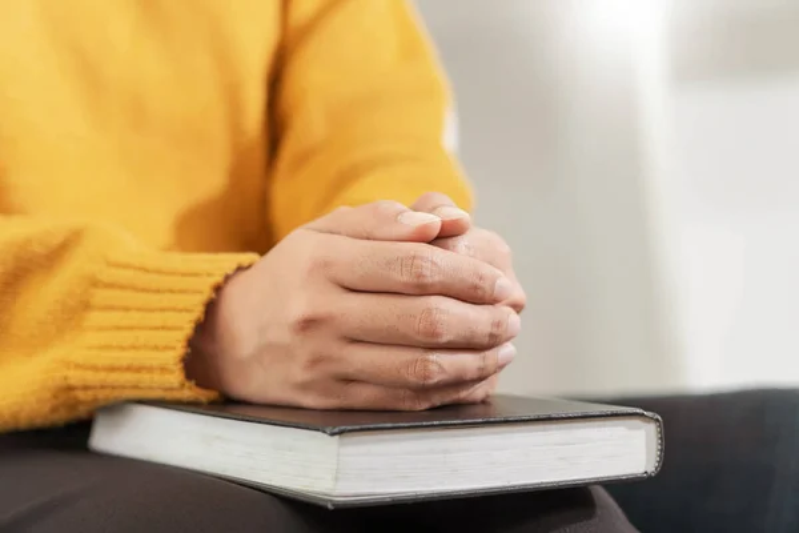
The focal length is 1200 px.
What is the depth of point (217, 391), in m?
0.590
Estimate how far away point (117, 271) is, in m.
0.584
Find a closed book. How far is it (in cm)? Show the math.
Location: (389, 448)
Opposite edges: (89, 444), (661, 452)
Apparent size = √((661 − 89)² + (452 − 444)²) = 572 px
True size ≈ 24.0 cm
Distance from the camera = focal length × true size / apparent size = 1200 × 24.0 / 572 = 50.3 cm
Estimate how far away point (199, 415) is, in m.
0.535
